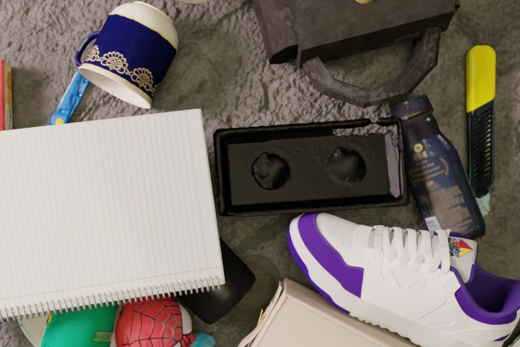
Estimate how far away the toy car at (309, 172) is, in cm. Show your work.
Edges: (214, 177), (405, 163)
Real size across the line of sight ≈ 20.0 cm
Size in pixels = √((405 - 214)² + (177 - 163)²) = 192 px
Focal length ≈ 760 px
Distance = focal length × real size / size in pixels = 760 × 20.0 / 192 = 79.2 cm
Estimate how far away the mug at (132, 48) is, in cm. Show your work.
Edges: (150, 4), (106, 92)
Real size across the line of sight ≈ 10.4 cm
Size in pixels = √((150 - 106)² + (92 - 4)²) = 98 px
Distance = focal length × real size / size in pixels = 760 × 10.4 / 98 = 80.7 cm
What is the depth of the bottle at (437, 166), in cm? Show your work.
Edges: (414, 96), (470, 239)
Real size across the line of sight ≈ 15.9 cm
Size in pixels = √((470 - 414)² + (239 - 96)²) = 154 px
Distance = focal length × real size / size in pixels = 760 × 15.9 / 154 = 78.5 cm
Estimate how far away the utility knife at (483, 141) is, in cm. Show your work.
Edges: (482, 45), (482, 214)
Real size across the line of sight ≈ 17.9 cm
Size in pixels = 214 - 45 = 169 px
Distance = focal length × real size / size in pixels = 760 × 17.9 / 169 = 80.5 cm
